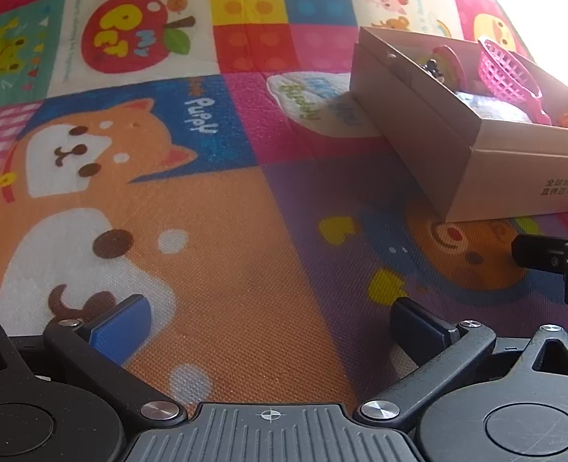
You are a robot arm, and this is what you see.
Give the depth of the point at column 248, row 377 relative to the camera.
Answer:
14 centimetres
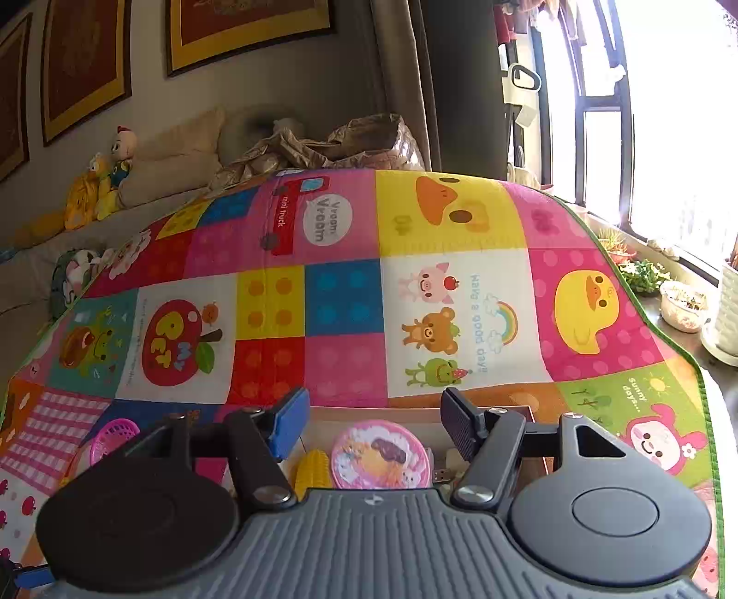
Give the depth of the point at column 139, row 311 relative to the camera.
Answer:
47 centimetres
